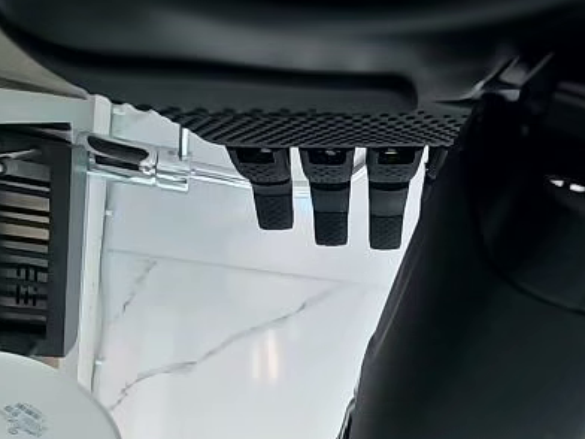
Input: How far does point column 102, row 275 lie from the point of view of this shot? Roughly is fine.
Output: I'd say 24 inches.
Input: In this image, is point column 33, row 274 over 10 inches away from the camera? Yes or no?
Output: Yes
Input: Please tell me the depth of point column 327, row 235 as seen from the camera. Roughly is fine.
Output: 8 inches or so.
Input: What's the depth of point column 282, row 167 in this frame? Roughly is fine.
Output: Maybe 6 inches.
